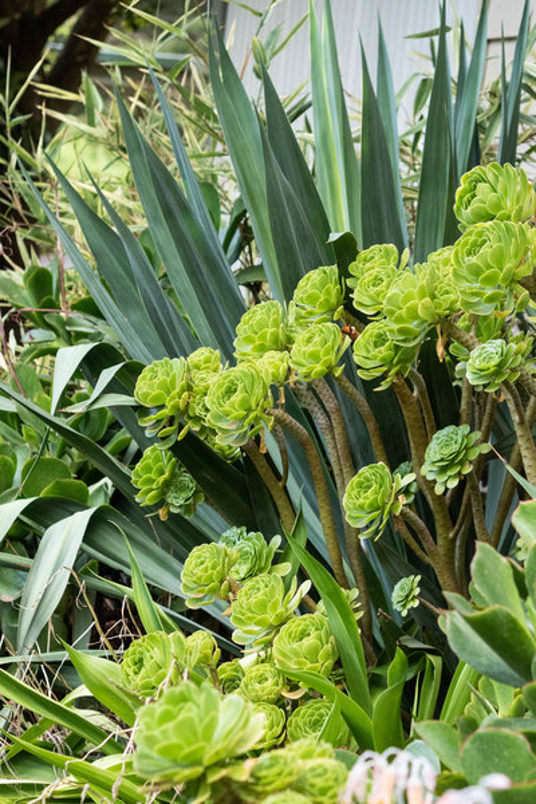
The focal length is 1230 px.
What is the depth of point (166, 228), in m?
2.384
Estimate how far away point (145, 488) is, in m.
1.838
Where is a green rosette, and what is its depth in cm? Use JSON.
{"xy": [193, 733], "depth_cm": 103.0}
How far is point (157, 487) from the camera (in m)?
1.854
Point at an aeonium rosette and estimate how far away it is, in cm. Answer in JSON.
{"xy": [239, 404], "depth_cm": 157.4}
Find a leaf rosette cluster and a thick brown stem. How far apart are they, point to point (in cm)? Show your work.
Leaf rosette cluster: at (452, 456), depth: about 158.5 cm
Thick brown stem: at (318, 488), depth: about 174.2 cm
Offset in the image plane: about 17.4 cm
Depth offset = 174.2 - 158.5 = 15.7 cm
Straight-line distance = sqrt(offset in the image plane^2 + depth offset^2) = sqrt(17.4^2 + 15.7^2) = 23.4 cm
